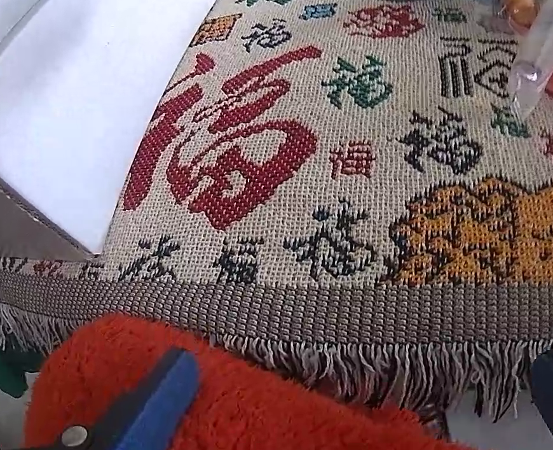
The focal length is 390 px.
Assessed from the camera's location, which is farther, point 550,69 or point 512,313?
point 550,69

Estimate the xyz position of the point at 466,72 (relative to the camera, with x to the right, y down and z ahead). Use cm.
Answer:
(9.4, -8.0, 17.3)

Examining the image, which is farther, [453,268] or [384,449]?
[453,268]

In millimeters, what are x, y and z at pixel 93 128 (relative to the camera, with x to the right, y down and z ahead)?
(-89, -45, 169)

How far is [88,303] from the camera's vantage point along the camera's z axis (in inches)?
6.46

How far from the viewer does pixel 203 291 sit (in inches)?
5.92

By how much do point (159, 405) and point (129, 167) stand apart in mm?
144

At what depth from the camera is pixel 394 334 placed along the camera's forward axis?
125 millimetres

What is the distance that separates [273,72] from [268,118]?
3.5 cm

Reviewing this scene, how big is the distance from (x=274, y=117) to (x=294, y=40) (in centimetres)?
6.7

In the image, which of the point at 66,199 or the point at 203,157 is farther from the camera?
the point at 203,157

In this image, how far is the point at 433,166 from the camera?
0.494ft

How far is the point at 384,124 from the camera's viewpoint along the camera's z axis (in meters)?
0.168

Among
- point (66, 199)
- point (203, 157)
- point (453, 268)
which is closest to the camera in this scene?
point (453, 268)

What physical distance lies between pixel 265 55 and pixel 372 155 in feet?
0.338

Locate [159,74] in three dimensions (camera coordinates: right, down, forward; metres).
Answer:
(-0.074, -0.090, 0.220)

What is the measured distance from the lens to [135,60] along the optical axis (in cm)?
19.4

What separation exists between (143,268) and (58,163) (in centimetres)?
6.0

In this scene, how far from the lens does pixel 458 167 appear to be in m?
0.147

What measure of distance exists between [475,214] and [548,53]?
100mm

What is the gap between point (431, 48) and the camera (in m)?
0.188

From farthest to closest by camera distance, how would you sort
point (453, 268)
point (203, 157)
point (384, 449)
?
point (203, 157) → point (453, 268) → point (384, 449)

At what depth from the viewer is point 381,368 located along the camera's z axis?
0.125 meters
